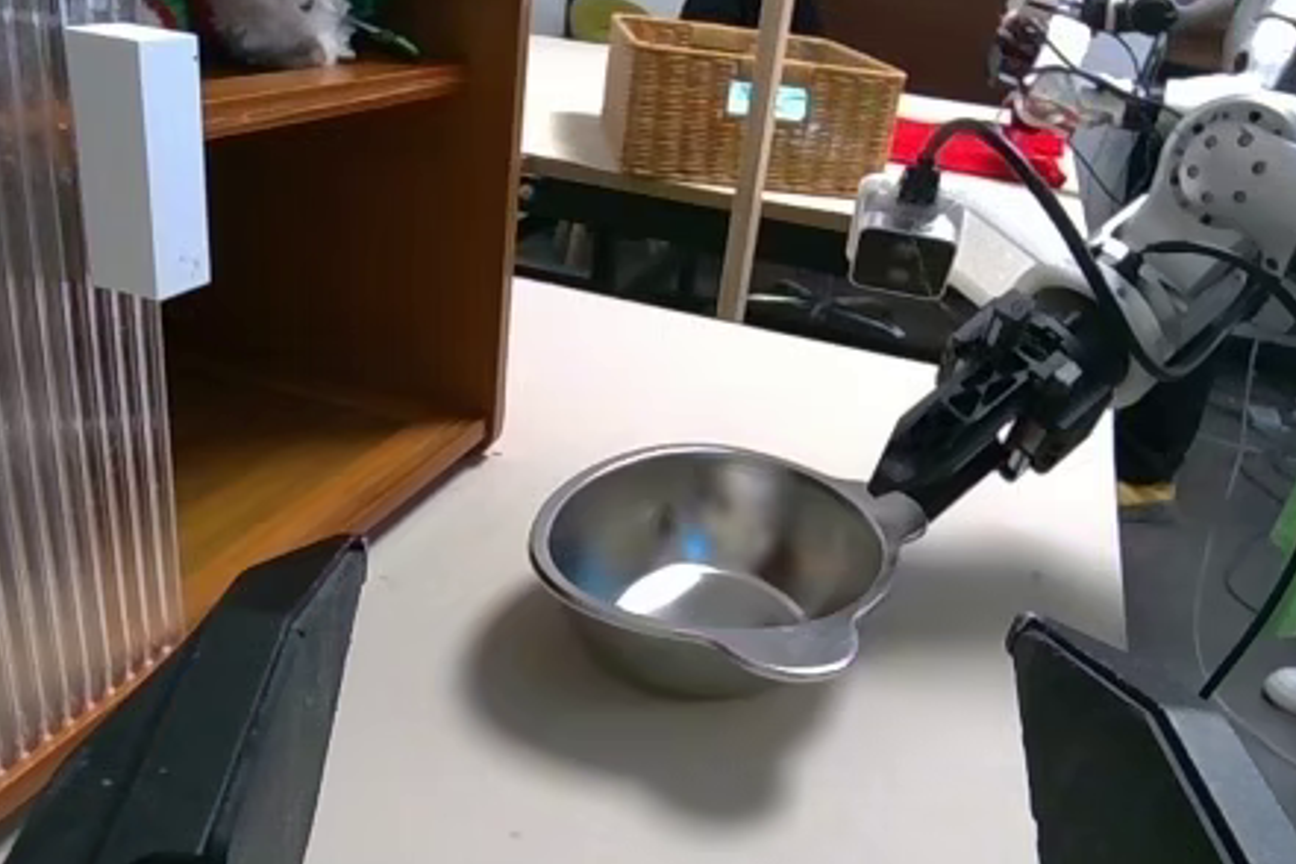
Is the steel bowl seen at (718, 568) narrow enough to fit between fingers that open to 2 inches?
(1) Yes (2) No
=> (2)
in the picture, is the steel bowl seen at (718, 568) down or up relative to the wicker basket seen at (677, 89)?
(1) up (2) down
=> (2)
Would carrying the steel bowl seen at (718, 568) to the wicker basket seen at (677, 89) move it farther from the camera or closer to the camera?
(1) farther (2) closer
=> (1)
